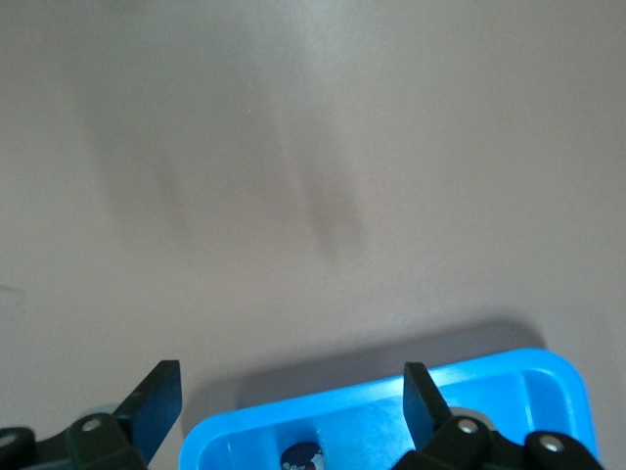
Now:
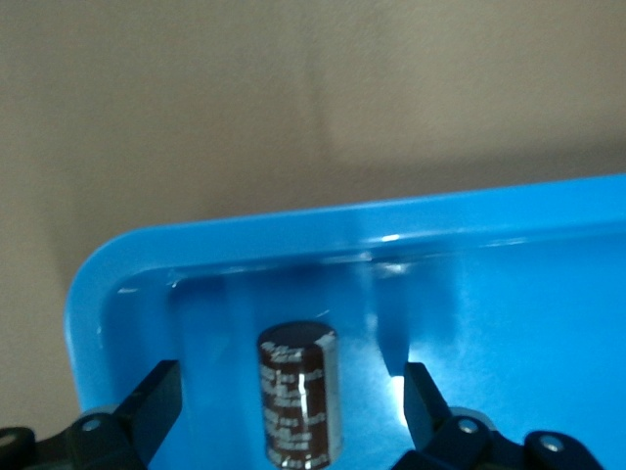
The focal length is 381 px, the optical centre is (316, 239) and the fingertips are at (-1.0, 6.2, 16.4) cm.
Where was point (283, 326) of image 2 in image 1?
[293, 448]
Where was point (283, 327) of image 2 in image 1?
[293, 449]
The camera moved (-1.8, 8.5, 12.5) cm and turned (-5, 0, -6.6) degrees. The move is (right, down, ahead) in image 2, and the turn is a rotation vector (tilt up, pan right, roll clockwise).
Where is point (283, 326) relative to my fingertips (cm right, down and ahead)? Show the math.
Match in image 1: (293, 448)
Lens distortion: small
Without the rotation = (293, 448) rotated by (5, 0, 6.6) degrees = (273, 403)
Parallax in y = 403 − 326 = 77 px
Pixels from centre = 403 − 239 = 164 px
Depth = (focal length × move down − pixels from centre × move ahead) ÷ parallax = (381 × 8.5 − 164 × 12.5) ÷ 77 = (3238.5 − 2050) ÷ 77 = 1188.5 ÷ 77 = 15.4 cm
Right of the camera = (x − centre x) × depth ÷ focal length = (283 − 316) × 15.4 ÷ 381 = -1.3 cm
Down from the camera = (y − centre y) × depth ÷ focal length = (326 − 239) × 15.4 ÷ 381 = 3.5 cm
From the fingertips = (right, down, depth) − fingertips = (-1.3, 3.5, 15.4) − (-1.0, 6.2, 16.4) = (-0.3, -2.7, -1.0) cm
Between the fingers? no
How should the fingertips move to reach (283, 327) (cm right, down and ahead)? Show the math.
Match in image 1: (293, 449)
Lens distortion: small
Without the rotation = (293, 449) rotated by (5, 0, 6.6) degrees = (273, 404)
Parallax in y = 404 − 327 = 77 px
Pixels from centre = 404 − 239 = 165 px
Depth = (focal length × move down − pixels from centre × move ahead) ÷ parallax = (381 × 8.5 − 165 × 12.5) ÷ 77 = (3238.5 − 2062.5) ÷ 77 = 1176 ÷ 77 = 15.3 cm
Right of the camera = (x − centre x) × depth ÷ focal length = (283 − 316) × 15.3 ÷ 381 = -1.3 cm
Down from the camera = (y − centre y) × depth ÷ focal length = (327 − 239) × 15.3 ÷ 381 = 3.5 cm
From the fingertips = (right, down, depth) − fingertips = (-1.3, 3.5, 15.3) − (-1.0, 6.2, 16.4) = (-0.3, -2.7, -1.1) cm
Between the fingers? no
